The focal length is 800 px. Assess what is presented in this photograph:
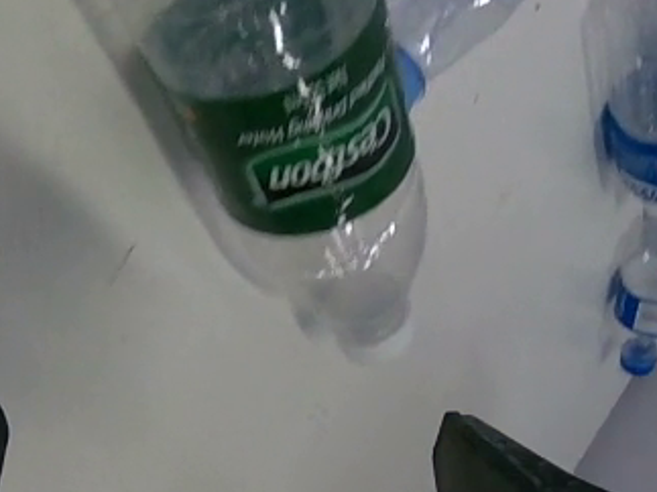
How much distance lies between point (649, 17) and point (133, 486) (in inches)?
16.00

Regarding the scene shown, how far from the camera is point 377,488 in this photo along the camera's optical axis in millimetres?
480

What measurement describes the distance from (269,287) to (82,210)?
10.4cm

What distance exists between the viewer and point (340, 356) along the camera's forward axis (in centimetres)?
38.7

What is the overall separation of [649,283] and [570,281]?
9.6 cm

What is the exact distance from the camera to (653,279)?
66.8 centimetres

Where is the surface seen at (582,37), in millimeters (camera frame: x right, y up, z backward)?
(137, 112, -464)

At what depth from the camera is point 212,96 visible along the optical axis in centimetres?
20.1

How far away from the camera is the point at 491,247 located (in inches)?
18.75

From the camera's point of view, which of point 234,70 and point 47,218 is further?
point 47,218

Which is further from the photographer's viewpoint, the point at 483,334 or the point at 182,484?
the point at 483,334

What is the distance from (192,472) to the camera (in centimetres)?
32.4

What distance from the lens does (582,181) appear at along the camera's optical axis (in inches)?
21.74

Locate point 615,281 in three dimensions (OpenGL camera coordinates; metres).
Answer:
(0.242, -0.032, -0.706)

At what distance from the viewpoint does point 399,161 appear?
0.24 metres

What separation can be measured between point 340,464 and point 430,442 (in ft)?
0.35

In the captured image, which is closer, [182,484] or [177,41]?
[177,41]

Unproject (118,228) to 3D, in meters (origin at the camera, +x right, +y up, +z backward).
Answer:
(-0.066, 0.005, -0.248)

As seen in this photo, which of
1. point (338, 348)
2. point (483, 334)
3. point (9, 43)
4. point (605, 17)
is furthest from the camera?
point (483, 334)

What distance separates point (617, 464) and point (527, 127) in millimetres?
589

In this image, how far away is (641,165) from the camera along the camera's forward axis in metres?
0.52

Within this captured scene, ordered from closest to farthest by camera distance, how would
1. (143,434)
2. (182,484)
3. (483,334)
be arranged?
1. (143,434)
2. (182,484)
3. (483,334)

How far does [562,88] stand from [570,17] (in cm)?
4.1
